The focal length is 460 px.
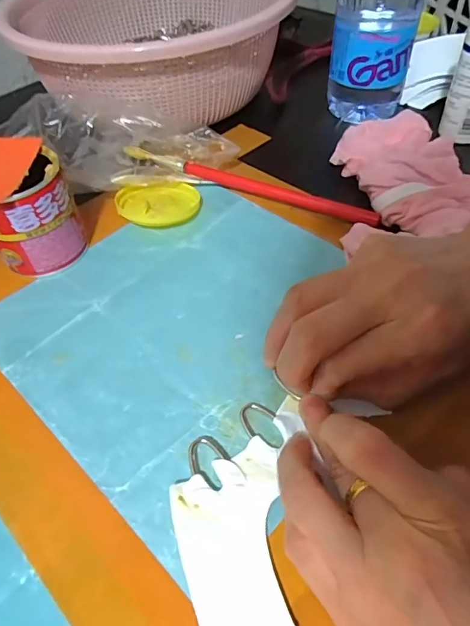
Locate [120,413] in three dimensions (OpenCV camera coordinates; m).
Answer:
(-0.065, 0.057, 0.257)

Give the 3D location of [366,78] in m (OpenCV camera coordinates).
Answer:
(0.118, -0.211, 0.411)

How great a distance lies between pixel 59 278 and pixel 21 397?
0.317 feet

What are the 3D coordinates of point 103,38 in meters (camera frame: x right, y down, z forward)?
(-0.158, -0.330, 0.540)

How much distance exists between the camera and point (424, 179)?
13.44 inches

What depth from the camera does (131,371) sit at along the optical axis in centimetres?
27.4

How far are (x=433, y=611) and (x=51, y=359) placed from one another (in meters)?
0.233

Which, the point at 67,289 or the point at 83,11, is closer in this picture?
the point at 67,289

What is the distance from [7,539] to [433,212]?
1.077ft

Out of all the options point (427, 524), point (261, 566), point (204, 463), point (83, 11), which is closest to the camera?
point (427, 524)

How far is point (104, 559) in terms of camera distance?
20.9 cm

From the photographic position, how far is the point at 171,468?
0.776 ft

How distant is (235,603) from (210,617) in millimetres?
11

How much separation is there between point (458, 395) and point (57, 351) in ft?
0.779

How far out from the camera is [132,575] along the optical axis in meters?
0.205

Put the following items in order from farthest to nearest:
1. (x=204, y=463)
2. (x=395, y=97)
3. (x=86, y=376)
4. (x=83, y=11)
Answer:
(x=83, y=11) → (x=395, y=97) → (x=86, y=376) → (x=204, y=463)

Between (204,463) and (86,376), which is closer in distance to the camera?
(204,463)

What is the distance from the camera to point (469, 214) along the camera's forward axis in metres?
0.326

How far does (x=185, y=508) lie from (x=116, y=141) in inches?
12.62

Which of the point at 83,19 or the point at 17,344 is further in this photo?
the point at 83,19

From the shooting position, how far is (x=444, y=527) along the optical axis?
16.5 centimetres

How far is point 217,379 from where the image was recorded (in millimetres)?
268

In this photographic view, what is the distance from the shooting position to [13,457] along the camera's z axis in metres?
0.245
